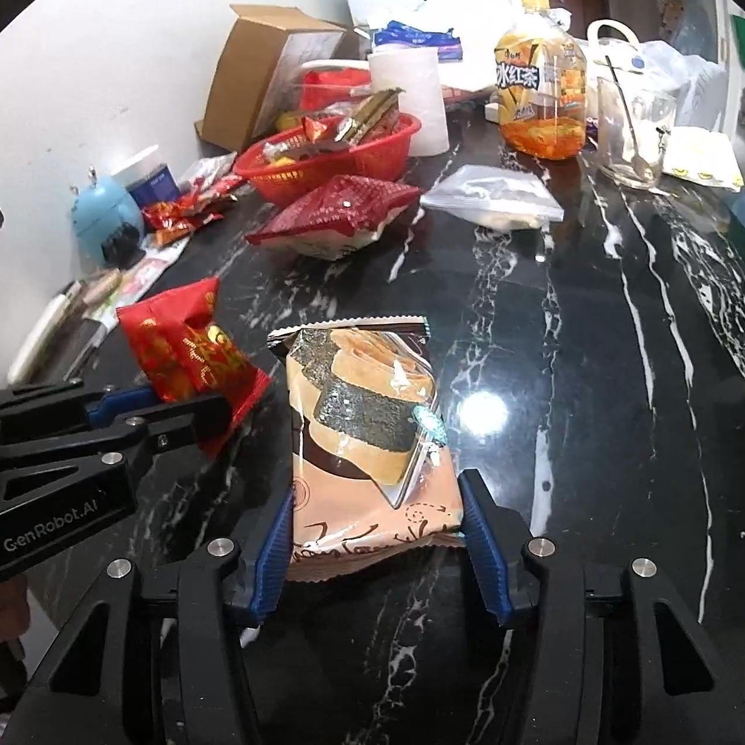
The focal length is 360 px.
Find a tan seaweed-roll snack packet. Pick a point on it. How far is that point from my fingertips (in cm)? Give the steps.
Where the fingertips would meet: pixel (384, 482), depth ~ 12.9 cm
Tan seaweed-roll snack packet: pixel (374, 470), depth ~ 11.0 cm
Forward = object depth - fingertip depth = 11.0 - 12.9 = -1.9 cm
Right of the fingertips ~ -0.3 cm
Down from the fingertips ~ -0.9 cm
Straight-line distance = sqrt(forward**2 + right**2 + down**2) = sqrt((-1.9)**2 + (-0.3)**2 + (-0.9)**2) = 2.1 cm
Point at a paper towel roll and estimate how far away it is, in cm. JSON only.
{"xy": [416, 83], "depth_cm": 27.1}
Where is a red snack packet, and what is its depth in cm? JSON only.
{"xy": [184, 353], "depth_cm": 13.3}
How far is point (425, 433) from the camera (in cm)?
11.9
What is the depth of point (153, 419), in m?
0.115
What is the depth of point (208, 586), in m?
0.061
